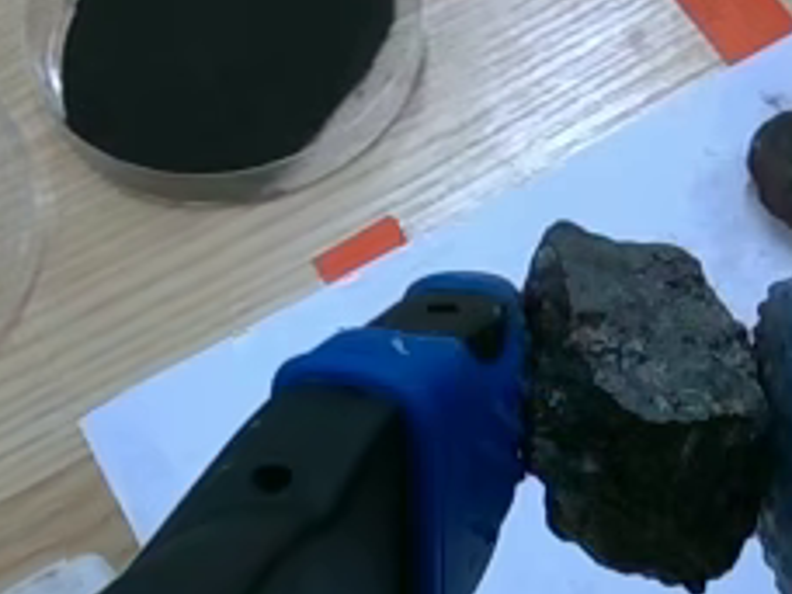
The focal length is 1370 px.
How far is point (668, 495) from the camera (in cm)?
14.0
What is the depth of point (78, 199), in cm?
29.6
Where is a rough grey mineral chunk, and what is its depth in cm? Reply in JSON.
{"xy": [644, 401], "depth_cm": 13.7}
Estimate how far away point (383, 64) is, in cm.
30.5
